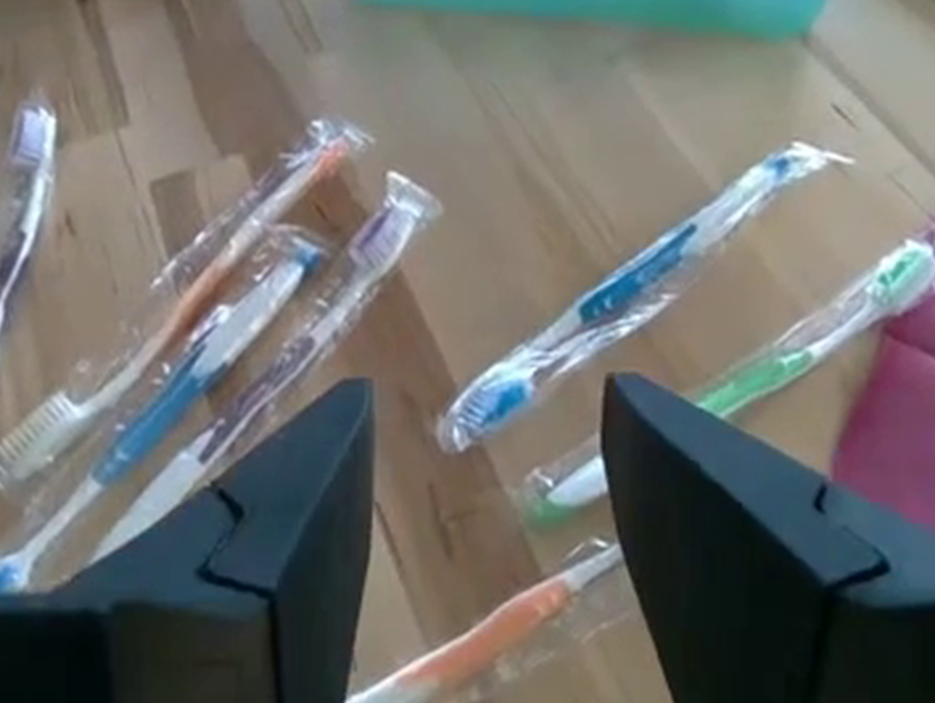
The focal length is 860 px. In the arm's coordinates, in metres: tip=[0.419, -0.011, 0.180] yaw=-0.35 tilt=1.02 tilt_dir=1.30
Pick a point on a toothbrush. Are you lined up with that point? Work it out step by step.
Toothbrush: pixel (30, 154)
Going straight down, the gripper lands at: (533, 694)
Gap right in the image ~ -0.207 m
Gap up in the image ~ 0.216 m
Image right, in the arm's axes = (cos(yaw), sin(yaw)) = (cos(-0.35), sin(-0.35)) = (0.939, -0.343)
Image up, in the arm's axes = (-sin(yaw), cos(yaw)) = (0.343, 0.939)
Move = gap right * image right + gap up * image up = -0.207 * (0.939, -0.343) + 0.216 * (0.343, 0.939) = (-0.120, 0.274) m
New position = tip + move = (0.419, -0.011) + (-0.120, 0.274) = (0.299, 0.263) m
Length of the move = sqrt((-0.120)**2 + 0.274**2) = 0.299 m
Lined up (within 0.02 m)? 0.299 >= 0.02, so no
